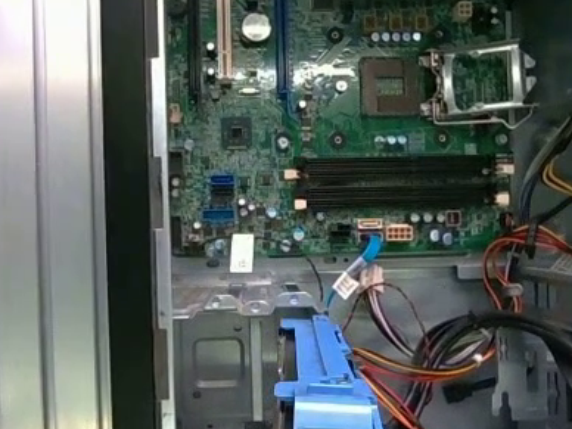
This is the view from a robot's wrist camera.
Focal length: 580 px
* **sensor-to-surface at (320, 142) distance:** 412 millimeters
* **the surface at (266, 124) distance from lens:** 410 millimeters
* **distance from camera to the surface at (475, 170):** 412 millimeters
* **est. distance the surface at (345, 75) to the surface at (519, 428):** 283 millimeters
